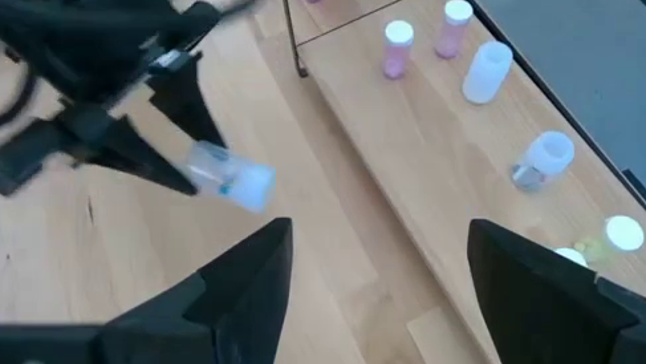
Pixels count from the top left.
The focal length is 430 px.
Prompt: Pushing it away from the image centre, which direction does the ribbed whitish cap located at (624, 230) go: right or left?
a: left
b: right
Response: b: right

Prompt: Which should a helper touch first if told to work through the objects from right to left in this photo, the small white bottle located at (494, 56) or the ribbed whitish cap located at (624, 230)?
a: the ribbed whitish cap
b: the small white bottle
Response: a: the ribbed whitish cap

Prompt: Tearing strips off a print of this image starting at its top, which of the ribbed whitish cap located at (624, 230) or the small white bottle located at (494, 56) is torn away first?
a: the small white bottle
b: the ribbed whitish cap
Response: a: the small white bottle

